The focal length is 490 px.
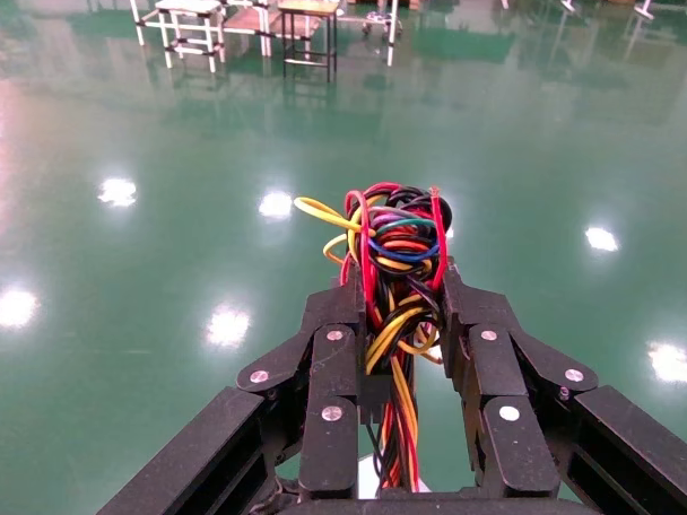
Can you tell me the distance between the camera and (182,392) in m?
1.450

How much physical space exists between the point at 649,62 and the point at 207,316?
191.24 inches

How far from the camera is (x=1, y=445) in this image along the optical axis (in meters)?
1.291

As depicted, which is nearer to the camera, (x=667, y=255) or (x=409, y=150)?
(x=667, y=255)

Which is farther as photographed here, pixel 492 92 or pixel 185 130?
pixel 492 92

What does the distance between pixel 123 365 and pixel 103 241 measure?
656 millimetres

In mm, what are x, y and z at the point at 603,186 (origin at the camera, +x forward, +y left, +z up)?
(2612, -1416, 384)

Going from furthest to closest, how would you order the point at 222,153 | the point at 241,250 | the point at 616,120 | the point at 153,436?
the point at 616,120
the point at 222,153
the point at 241,250
the point at 153,436

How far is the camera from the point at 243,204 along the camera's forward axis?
2.227 m

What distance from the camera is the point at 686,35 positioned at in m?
5.438

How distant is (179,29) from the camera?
3619 mm

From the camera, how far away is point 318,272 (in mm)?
1907

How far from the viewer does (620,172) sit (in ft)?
9.032

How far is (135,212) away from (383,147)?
4.416ft

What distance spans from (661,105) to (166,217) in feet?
12.069

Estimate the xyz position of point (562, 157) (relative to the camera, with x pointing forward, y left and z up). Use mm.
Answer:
(2854, -1291, 590)

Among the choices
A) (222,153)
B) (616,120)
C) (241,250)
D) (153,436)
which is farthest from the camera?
(616,120)

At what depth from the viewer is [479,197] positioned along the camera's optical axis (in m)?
2.436

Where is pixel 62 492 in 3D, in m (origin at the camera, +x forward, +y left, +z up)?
(1.208, 0.682, -0.573)

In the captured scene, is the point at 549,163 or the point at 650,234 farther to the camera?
the point at 549,163

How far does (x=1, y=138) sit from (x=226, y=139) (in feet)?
3.554

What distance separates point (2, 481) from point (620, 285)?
7.079ft

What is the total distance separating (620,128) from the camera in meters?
3.266
